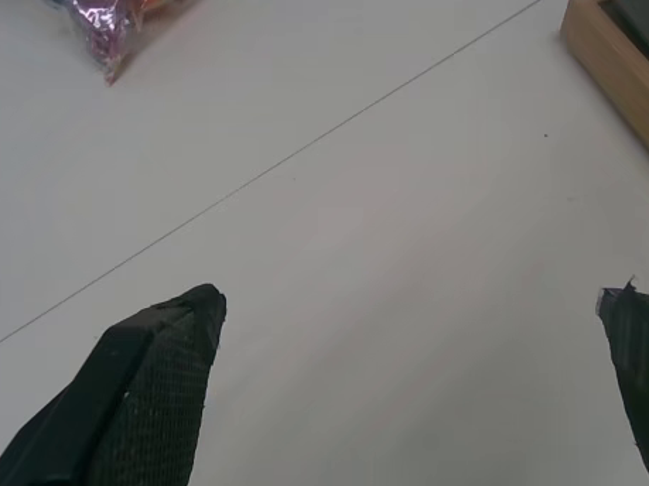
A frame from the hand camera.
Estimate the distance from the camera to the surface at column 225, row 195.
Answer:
28.0 cm
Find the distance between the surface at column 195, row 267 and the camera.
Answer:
25.3 cm
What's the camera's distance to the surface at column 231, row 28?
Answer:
36.6 cm
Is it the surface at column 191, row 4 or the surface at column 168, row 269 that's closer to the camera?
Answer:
the surface at column 168, row 269
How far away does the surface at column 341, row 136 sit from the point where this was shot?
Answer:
28.2 cm
